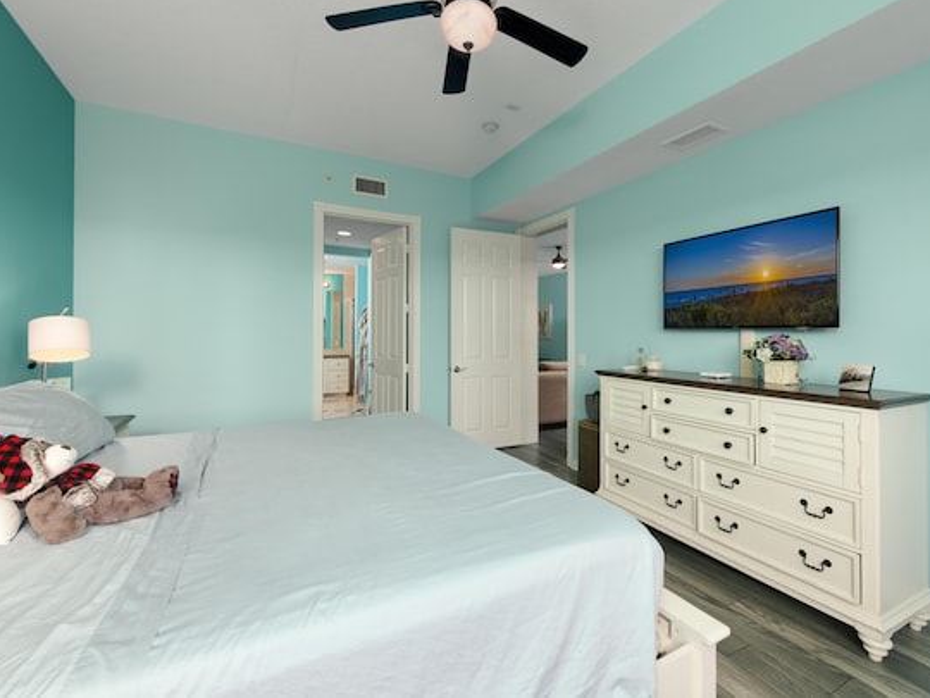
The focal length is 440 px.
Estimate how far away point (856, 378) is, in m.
2.020
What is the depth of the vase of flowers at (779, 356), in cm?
221.1
